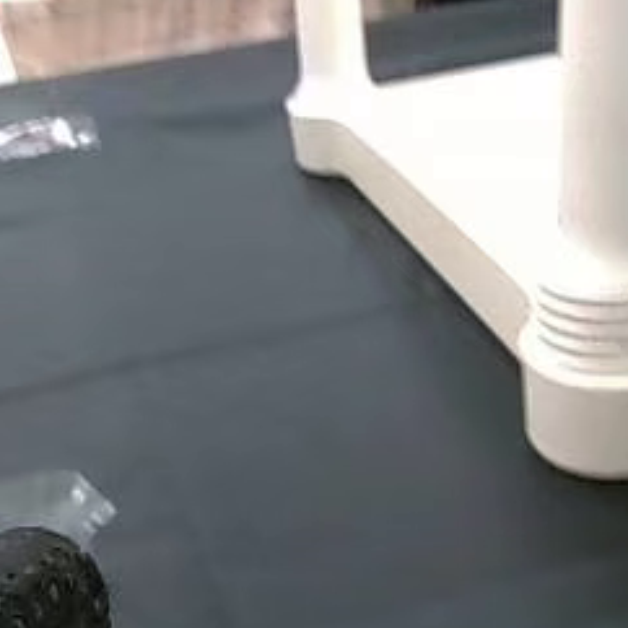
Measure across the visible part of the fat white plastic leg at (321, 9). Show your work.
Physical span ~ 3.5 cm
Opposite edges: (295, 10), (360, 9)
Span in pixels = sqrt((360 - 295)**2 + (10 - 9)**2) = 65 px
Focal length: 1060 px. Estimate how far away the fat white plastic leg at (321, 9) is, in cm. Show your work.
Depth = focal length * physical span / span in pixels = 1060 * 3.5 / 65 = 57.1 cm
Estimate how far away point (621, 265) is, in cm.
28.9
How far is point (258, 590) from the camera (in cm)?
29.4
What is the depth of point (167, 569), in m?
0.305
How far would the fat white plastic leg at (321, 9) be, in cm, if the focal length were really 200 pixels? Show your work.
Depth = focal length * physical span / span in pixels = 200 * 3.5 / 65 = 10.8 cm
